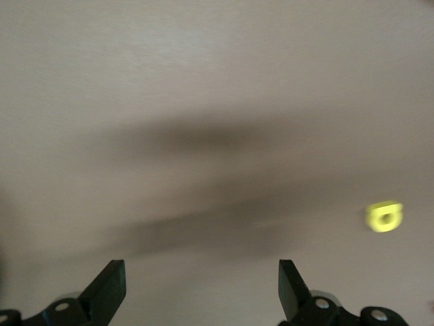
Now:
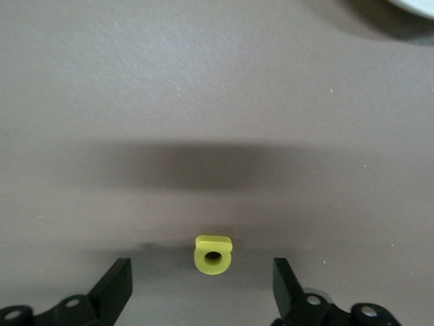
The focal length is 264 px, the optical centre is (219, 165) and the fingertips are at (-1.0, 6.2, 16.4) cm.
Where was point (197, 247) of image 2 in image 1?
[372, 213]
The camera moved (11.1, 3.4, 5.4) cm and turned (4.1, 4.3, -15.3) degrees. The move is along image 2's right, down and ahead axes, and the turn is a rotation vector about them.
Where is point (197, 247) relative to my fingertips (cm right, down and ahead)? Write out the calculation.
Match in image 1: (372, 213)
Lens distortion: small
Without the rotation = (372, 213) rotated by (-4.1, -4.3, 15.3) degrees = (330, 266)
Parallax in x = 330 - 197 = 133 px
Pixels from centre = 330 - 219 = 111 px
Depth = (focal length * move right - pixels from centre * move ahead) / parallax = (264 * 11.1 - 111 * 5.4) / 133 = (2930.4 - 599.4) / 133 = 2331 / 133 = 17.5 cm
Right of the camera = (x - centre x) * depth / focal length = (197 - 219) * 17.5 / 264 = -1.5 cm
Down from the camera = (y - centre y) * depth / focal length = (247 - 165) * 17.5 / 264 = 5.4 cm
Offset = (right, down, depth) - fingertips = (-1.5, 5.4, 17.5) - (-1.0, 6.2, 16.4) = (-0.5, -0.8, 1.1) cm
Is that point where the fingertips would close? maybe
